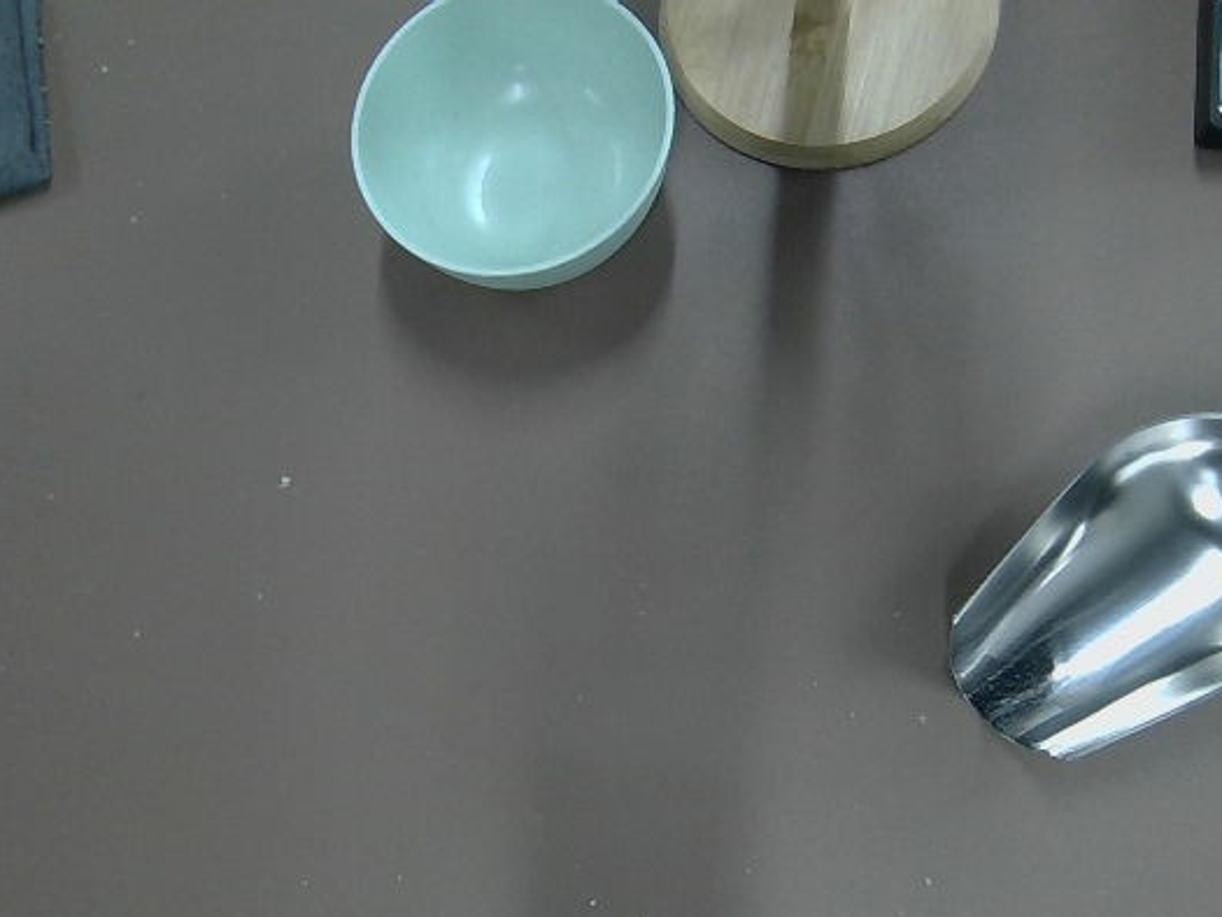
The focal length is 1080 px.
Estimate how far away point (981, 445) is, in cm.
45.0
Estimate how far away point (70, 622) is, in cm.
48.9
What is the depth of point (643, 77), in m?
0.45
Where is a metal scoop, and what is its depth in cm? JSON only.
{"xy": [1185, 569], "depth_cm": 40.7}
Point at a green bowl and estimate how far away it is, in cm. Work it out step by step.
Location: (513, 129)
Endpoints: (352, 144), (669, 144)
Span in the image = 669 - 352 = 317 px
Real span ~ 13.2 cm
Depth = focal length * real span / span in the image = 1080 * 13.2 / 317 = 45.0 cm
